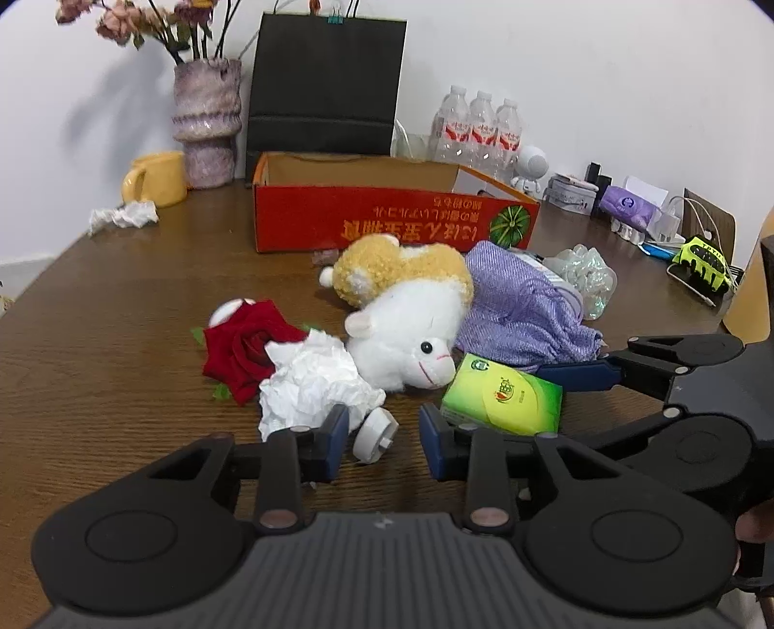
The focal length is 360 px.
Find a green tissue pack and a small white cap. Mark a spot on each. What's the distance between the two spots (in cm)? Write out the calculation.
Green tissue pack: at (487, 392), depth ≈ 18.9 cm
Small white cap: at (380, 426), depth ≈ 15.8 cm
Difference in the image plane ≈ 5.9 cm
Depth difference = 18.9 - 15.8 = 3.1 cm
Distance = sqrt(difference in the image plane^2 + depth difference^2) = sqrt(5.9^2 + 3.1^2) = 6.7 cm
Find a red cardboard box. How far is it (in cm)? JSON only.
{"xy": [313, 202], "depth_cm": 32.7}
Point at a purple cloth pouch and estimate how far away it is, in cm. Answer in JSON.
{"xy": [624, 206], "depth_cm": 63.2}
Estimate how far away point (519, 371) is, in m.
0.21
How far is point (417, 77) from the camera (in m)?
0.62
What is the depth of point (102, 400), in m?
0.17
